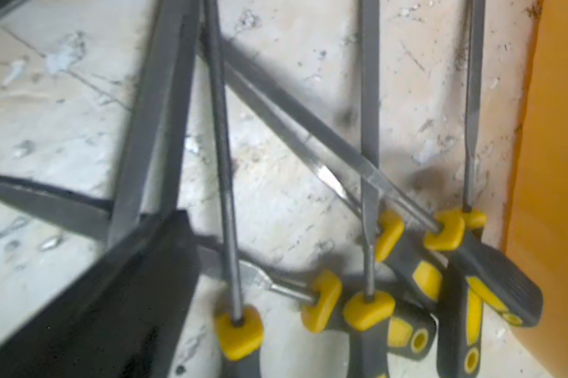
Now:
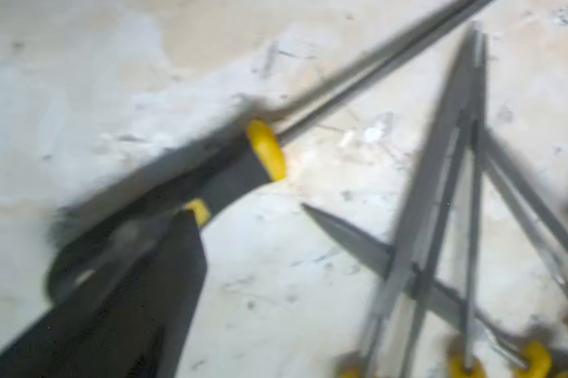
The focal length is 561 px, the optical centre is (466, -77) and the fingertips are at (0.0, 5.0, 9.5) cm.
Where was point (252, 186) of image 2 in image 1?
out of view
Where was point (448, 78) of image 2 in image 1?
out of view
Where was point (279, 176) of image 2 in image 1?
out of view
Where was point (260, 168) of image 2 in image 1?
out of view
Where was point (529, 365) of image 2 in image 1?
[317, 297]
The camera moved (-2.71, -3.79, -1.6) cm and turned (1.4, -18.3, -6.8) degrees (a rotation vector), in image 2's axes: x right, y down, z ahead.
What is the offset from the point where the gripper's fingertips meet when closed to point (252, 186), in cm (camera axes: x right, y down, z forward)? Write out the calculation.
Match in image 1: out of view, so can't triangulate
Depth by eye ≈ 16.1 cm
Right of the camera ≈ -6.1 cm
Down from the camera ≈ 7.1 cm
Offset = (right, down, depth) - fingertips = (-6.1, 7.1, 16.1) - (0.0, 5.0, 9.5) = (-6.1, 2.1, 6.6) cm
Between the fingers? no
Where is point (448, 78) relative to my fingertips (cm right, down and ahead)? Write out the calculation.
Match in image 1: out of view, so can't triangulate
Depth by eye ≈ 19.4 cm
Right of the camera ≈ -0.6 cm
Down from the camera ≈ 5.0 cm
Offset = (right, down, depth) - fingertips = (-0.6, 5.0, 19.4) - (0.0, 5.0, 9.5) = (-0.6, 0.0, 9.9) cm
Between the fingers? no
